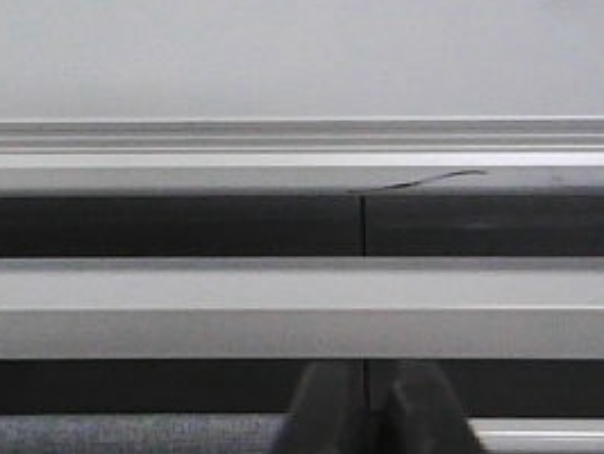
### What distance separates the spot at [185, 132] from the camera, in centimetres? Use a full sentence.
The spot at [185, 132] sits 25.4 centimetres from the camera.

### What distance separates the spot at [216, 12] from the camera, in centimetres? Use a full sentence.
The spot at [216, 12] sits 24.4 centimetres from the camera.

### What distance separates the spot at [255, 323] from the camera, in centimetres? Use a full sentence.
The spot at [255, 323] sits 28.3 centimetres from the camera.

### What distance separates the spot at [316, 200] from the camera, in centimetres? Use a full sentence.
The spot at [316, 200] sits 26.2 centimetres from the camera.

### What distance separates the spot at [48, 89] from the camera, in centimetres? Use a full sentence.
The spot at [48, 89] sits 25.9 centimetres from the camera.

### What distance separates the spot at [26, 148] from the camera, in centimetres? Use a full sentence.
The spot at [26, 148] sits 25.7 centimetres from the camera.

